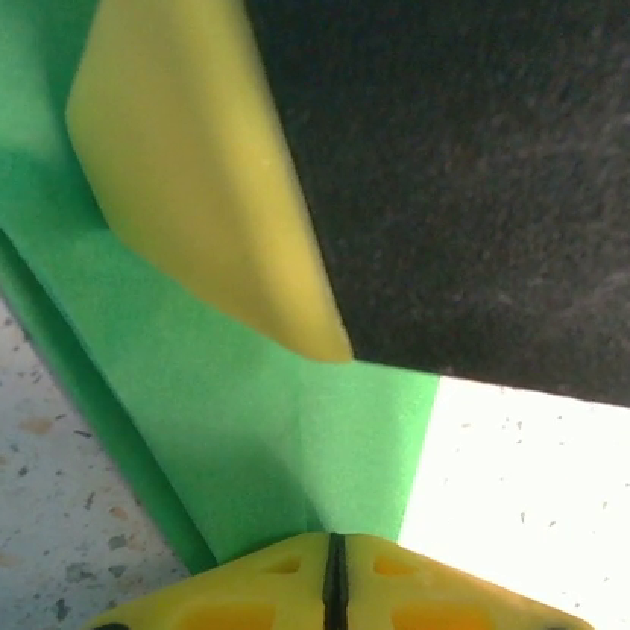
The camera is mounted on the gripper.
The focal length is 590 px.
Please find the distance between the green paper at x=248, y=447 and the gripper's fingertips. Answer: about 2.5 cm
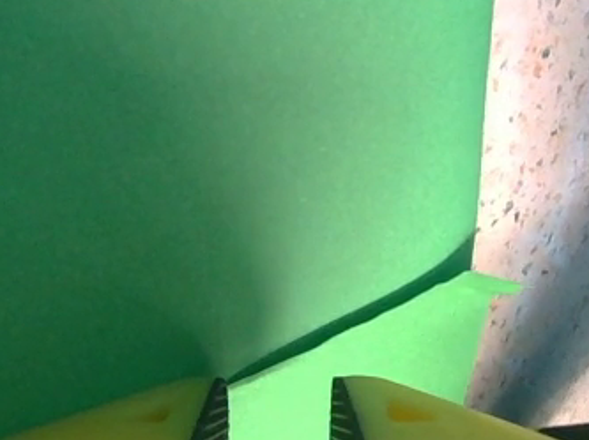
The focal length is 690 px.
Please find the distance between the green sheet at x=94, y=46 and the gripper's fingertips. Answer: about 5.6 cm
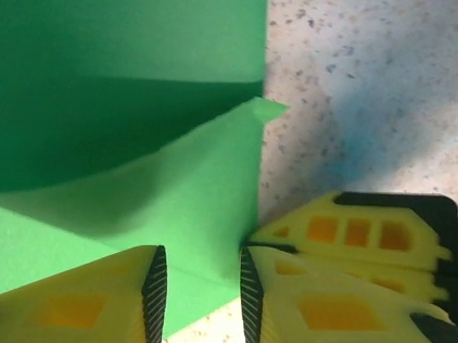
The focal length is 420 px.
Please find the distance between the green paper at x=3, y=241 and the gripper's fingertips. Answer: about 5.3 cm
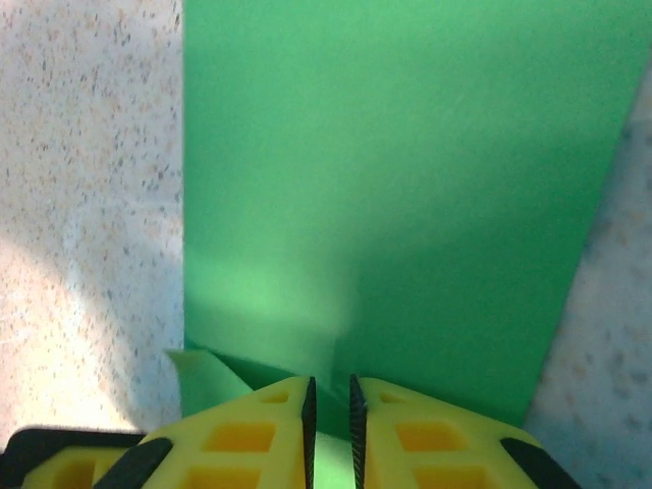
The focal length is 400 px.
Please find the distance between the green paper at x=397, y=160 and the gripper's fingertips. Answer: about 5.6 cm
